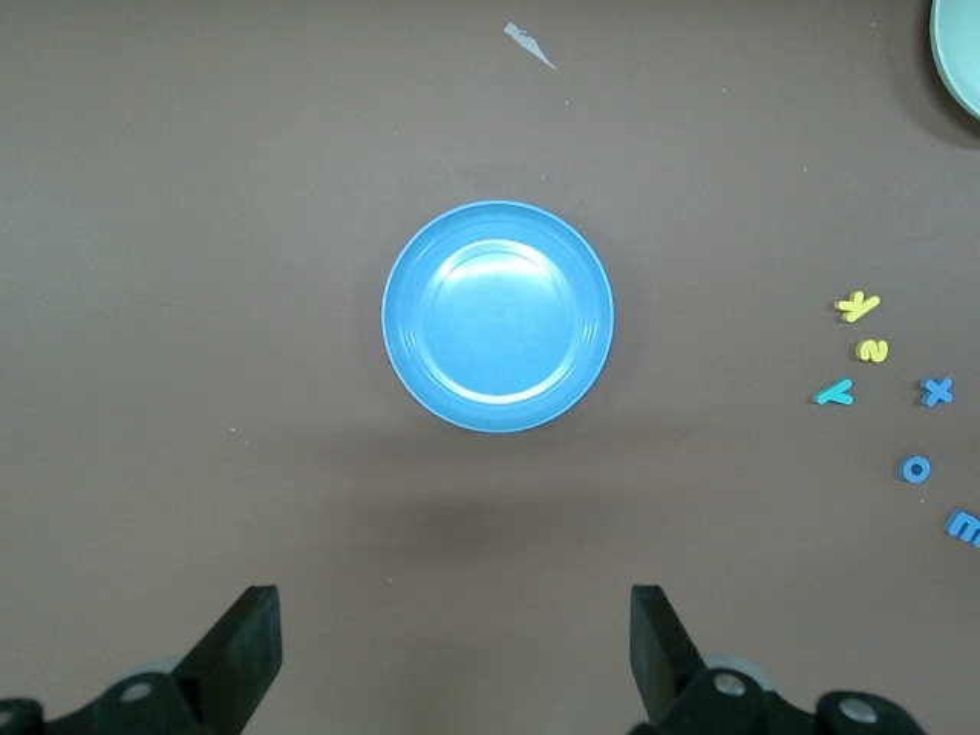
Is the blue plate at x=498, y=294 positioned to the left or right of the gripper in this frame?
Right.
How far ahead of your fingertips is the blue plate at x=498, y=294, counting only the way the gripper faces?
About 0.366 m.
